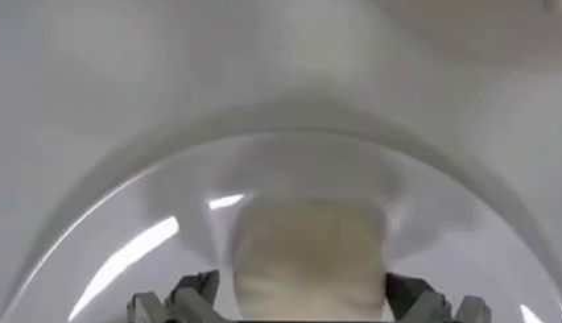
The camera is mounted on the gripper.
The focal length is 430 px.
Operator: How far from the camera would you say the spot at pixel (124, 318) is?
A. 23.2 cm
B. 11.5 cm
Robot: A
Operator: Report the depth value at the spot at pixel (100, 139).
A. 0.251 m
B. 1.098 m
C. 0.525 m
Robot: A
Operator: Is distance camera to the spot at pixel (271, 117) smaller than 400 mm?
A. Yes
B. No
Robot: A
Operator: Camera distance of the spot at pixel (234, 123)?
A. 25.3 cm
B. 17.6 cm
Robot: A
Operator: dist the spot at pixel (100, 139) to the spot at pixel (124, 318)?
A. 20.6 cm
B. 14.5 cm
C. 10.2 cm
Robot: C
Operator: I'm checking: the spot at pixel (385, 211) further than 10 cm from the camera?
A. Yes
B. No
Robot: A
